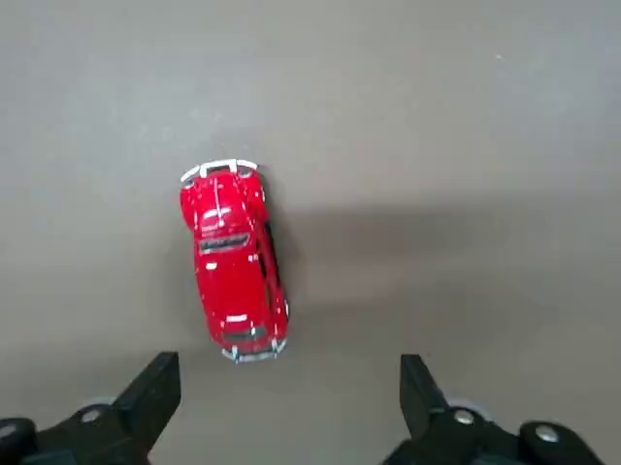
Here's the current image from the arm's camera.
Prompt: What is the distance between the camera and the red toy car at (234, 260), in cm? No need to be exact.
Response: 20 cm

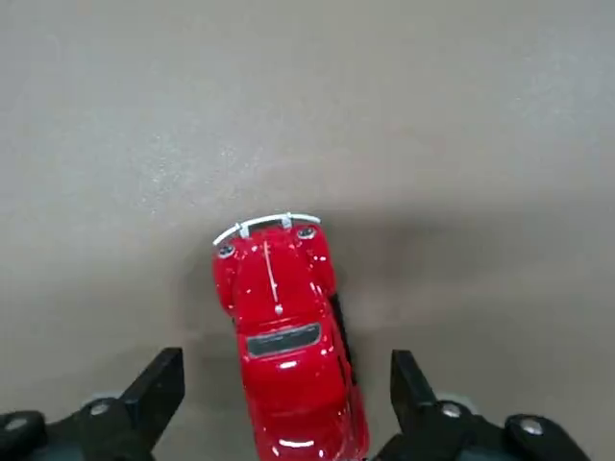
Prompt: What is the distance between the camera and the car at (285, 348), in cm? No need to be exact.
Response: 13 cm

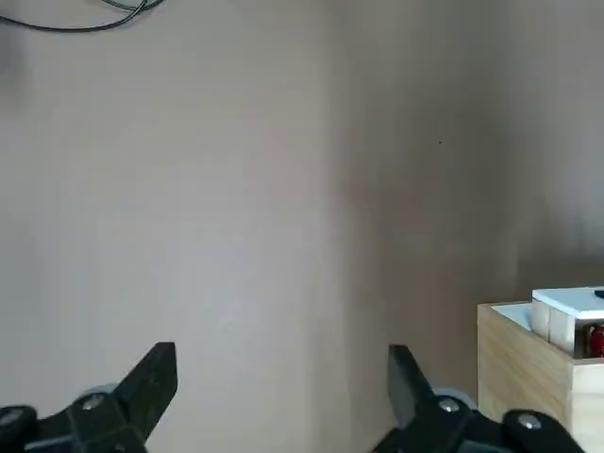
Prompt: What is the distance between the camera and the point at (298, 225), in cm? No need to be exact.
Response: 57 cm

